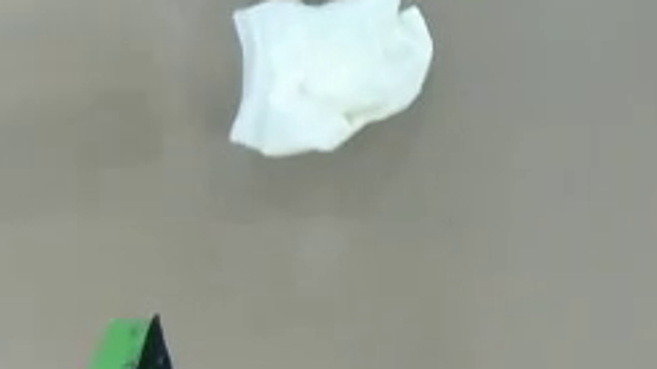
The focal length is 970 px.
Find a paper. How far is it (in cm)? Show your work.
Pixel: (329, 68)
Edges: (243, 84), (430, 52)
Size in the image = √((430 − 243)² + (84 − 52)²) = 190 px
True size ≈ 5.1 cm
Depth = focal length × true size / size in the image = 970 × 5.1 / 190 = 26.0 cm
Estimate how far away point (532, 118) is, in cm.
28.3
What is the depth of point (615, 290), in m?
0.290
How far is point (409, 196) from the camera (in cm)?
28.5
